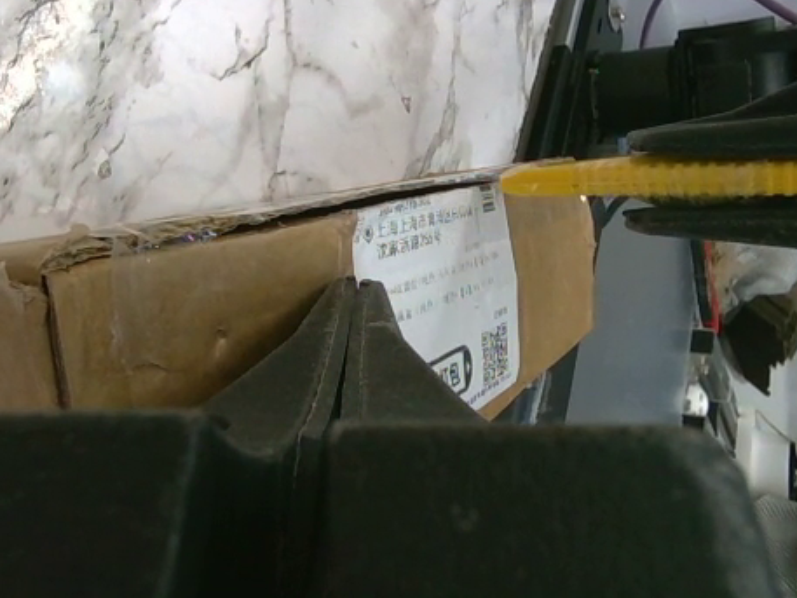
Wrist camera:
depth of the box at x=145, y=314
(Unit: centimeters)
=> It's roughly 10.9 cm from the lens.
How far do the fingertips need to slide left or right to match up with the white shipping label? (Unit: centimeters)
=> For the white shipping label: 2.1 cm right.
Is the yellow ribbed stick positioned to the left or right of the gripper in this frame?
=> Going by the photo, right.
How much approach distance remains between the fingertips and the yellow ribbed stick? (Unit: centimeters)
=> Looks like 3.5 cm.
Camera distance of the white shipping label? (Unit: centimeters)
=> Approximately 18.0 cm.
How far is the box laterally from where the fingertips are? (Unit: centimeters)
=> From here, 3.1 cm left.
